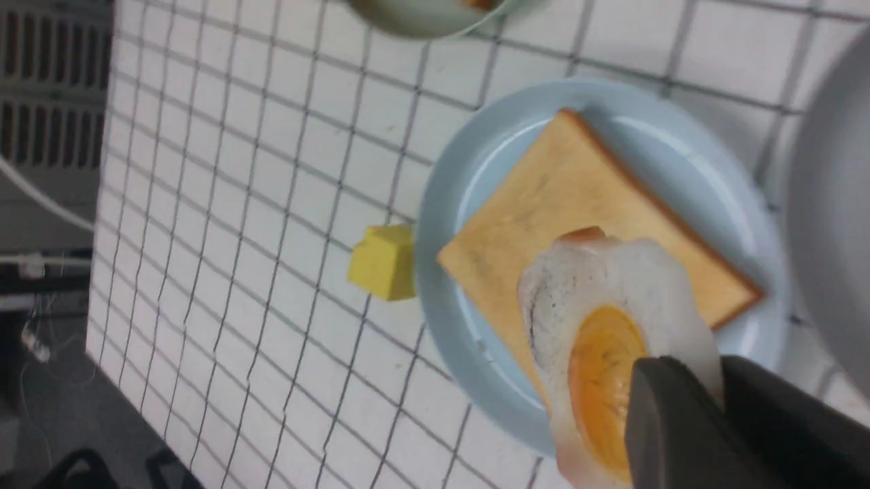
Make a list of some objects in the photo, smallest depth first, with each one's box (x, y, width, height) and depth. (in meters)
light blue plate: [415, 78, 375, 378], 0.272 m
bread slice: [438, 110, 325, 292], 0.288 m
yellow block: [348, 225, 67, 76], 0.345 m

